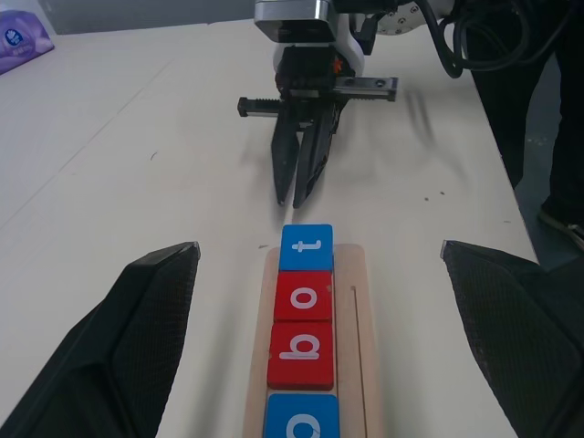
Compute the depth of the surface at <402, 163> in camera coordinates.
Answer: 28.2 cm
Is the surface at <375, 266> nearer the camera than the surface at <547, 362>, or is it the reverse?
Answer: the surface at <547, 362>
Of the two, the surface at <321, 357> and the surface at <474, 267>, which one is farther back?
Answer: the surface at <321, 357>
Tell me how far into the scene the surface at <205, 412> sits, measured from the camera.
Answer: 16.9 cm
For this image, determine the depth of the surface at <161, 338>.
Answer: 7.4 cm
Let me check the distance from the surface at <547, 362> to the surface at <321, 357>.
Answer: 9.7 cm
